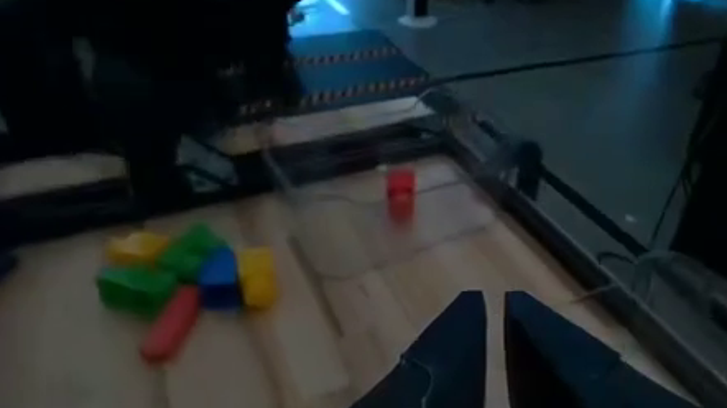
Would the green block near (135,287) be on the right or left hand side of a person looking over the camera's shoulder?
Left.

Moving your eyes upward from the bottom of the picture, which do you hit first: the long red block near (162,344) or the yellow brick near (132,250)?
The long red block.

